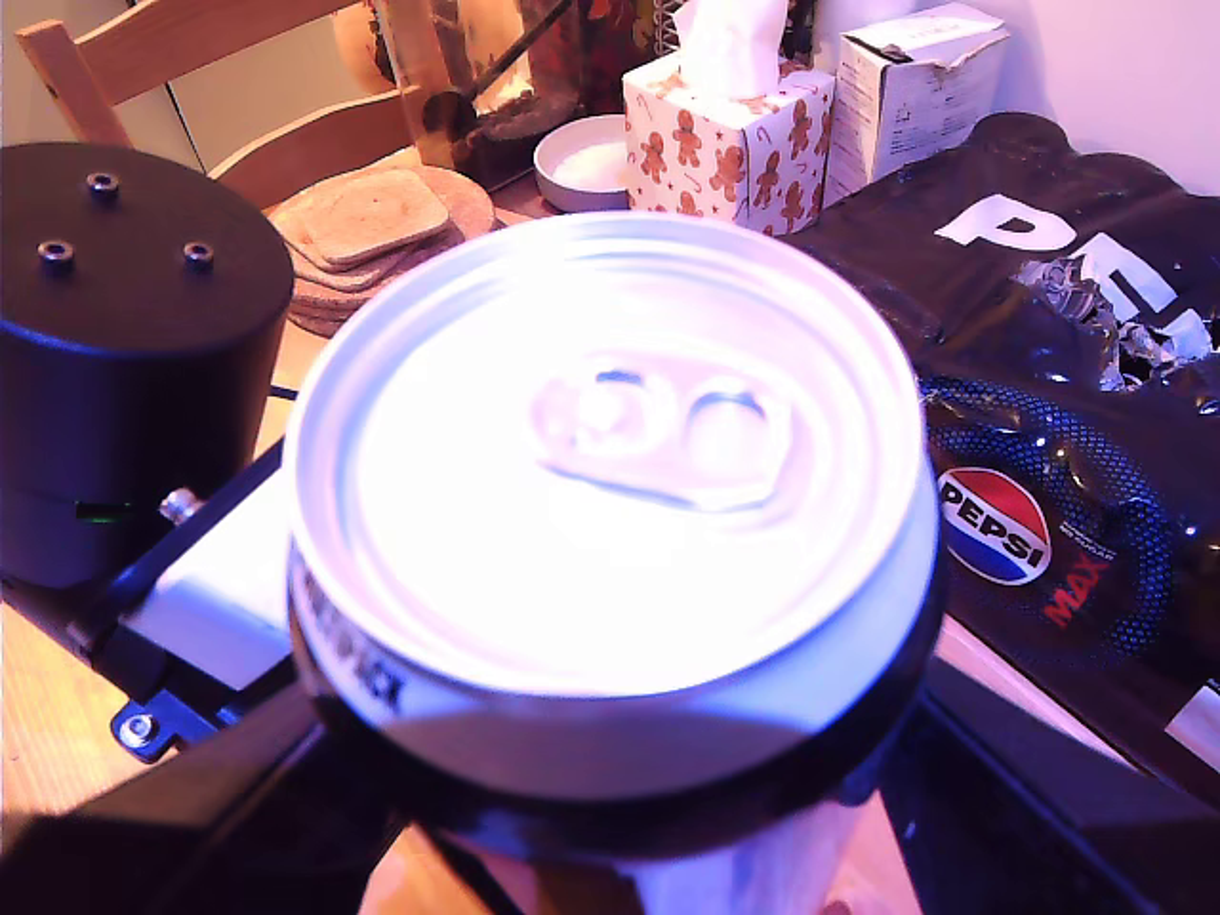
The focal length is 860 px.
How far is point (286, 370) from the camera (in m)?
0.615
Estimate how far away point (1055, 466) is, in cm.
36.2
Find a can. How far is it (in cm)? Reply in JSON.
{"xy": [612, 563], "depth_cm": 7.8}
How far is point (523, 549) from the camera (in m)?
0.079
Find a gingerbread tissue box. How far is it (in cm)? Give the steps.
Pixel: (710, 153)
Opposite edges: (627, 131), (826, 153)
Apparent span = sqrt((826 - 627)^2 + (153 - 131)^2) = 200 px
Real span ≈ 14.4 cm
Distance = focal length * real span / apparent span = 860 * 14.4 / 200 = 61.9 cm
